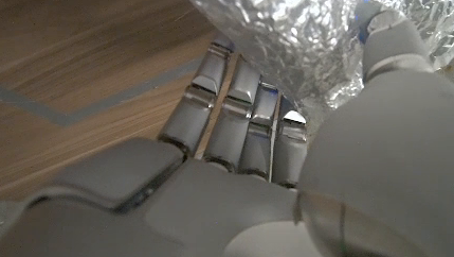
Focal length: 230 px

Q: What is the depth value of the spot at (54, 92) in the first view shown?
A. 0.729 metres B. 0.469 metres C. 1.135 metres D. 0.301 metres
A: D. 0.301 metres
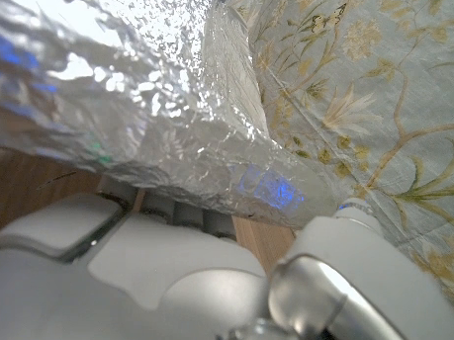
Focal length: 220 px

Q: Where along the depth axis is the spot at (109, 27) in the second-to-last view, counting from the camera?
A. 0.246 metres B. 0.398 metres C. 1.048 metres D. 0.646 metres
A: A. 0.246 metres
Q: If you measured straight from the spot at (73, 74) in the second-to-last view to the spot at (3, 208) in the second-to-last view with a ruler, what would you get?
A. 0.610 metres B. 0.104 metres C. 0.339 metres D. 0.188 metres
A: C. 0.339 metres
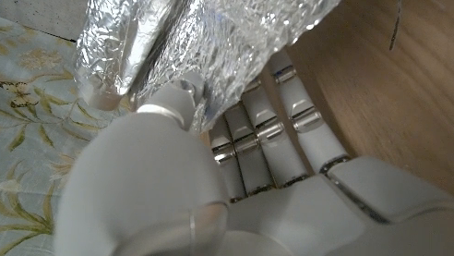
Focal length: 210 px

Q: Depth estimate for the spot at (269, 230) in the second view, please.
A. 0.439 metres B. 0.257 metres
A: A. 0.439 metres
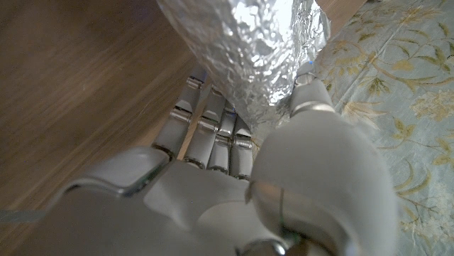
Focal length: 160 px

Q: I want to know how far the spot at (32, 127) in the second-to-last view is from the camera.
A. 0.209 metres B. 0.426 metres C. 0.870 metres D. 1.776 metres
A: B. 0.426 metres
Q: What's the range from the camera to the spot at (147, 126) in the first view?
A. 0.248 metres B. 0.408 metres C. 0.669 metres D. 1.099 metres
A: B. 0.408 metres
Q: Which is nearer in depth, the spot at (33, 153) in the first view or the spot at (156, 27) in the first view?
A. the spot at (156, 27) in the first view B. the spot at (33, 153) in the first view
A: A. the spot at (156, 27) in the first view
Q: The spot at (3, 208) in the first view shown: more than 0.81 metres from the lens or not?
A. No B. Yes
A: A. No
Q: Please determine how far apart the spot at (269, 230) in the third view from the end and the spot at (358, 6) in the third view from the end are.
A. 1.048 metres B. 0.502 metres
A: B. 0.502 metres
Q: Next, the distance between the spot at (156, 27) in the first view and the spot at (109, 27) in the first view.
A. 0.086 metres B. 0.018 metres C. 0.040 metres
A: C. 0.040 metres
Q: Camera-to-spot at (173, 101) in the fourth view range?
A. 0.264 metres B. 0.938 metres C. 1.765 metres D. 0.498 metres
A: A. 0.264 metres
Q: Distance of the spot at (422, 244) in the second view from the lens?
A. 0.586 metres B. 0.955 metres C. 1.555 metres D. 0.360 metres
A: D. 0.360 metres
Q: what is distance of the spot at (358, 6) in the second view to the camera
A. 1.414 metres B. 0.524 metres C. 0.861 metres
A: B. 0.524 metres
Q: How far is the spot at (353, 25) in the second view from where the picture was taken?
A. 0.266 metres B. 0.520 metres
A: B. 0.520 metres
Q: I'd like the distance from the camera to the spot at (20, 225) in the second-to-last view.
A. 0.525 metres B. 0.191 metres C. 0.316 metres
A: C. 0.316 metres
